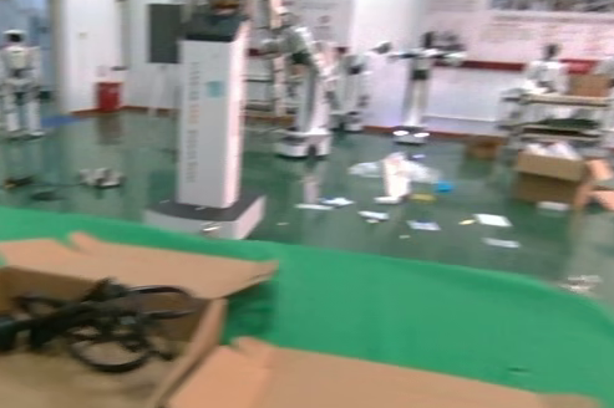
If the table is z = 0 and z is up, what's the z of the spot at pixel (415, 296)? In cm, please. Its height is 0.0 centimetres.
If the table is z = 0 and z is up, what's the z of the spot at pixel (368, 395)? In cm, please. Its height is 1.9 centimetres.
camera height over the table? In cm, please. It's 27.3 centimetres up.
